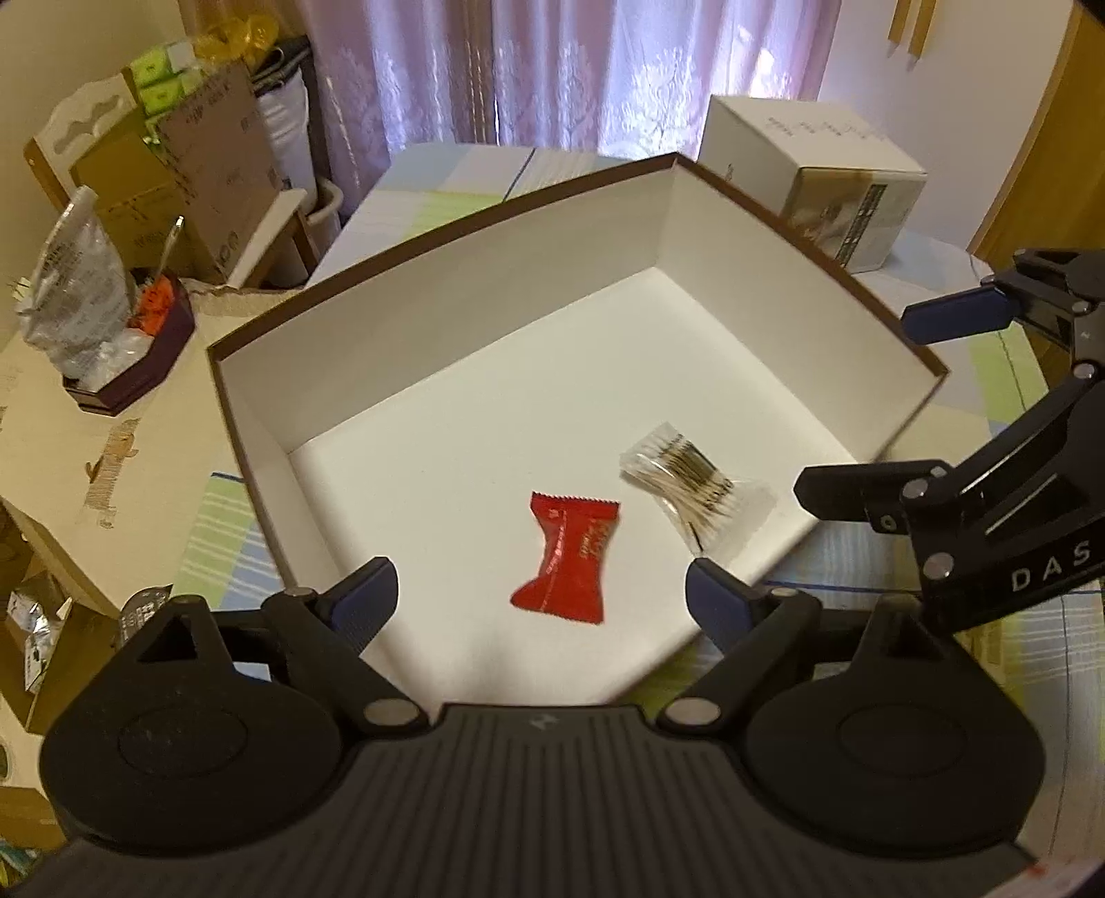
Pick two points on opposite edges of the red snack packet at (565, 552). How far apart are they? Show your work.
Actual size ≈ 6.9 cm
Opposite edges: (556, 616), (574, 496)
Size in the image = √((574 - 556)² + (616 - 496)²) = 121 px
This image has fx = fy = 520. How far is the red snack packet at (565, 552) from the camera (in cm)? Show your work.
Depth = focal length · actual size / size in the image = 520 · 6.9 / 121 = 29.7 cm
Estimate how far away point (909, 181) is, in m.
0.334
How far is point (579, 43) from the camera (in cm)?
101.9
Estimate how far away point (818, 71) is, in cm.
92.1
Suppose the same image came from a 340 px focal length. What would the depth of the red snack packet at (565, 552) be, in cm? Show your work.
Depth = focal length · actual size / size in the image = 340 · 6.9 / 121 = 19.4 cm
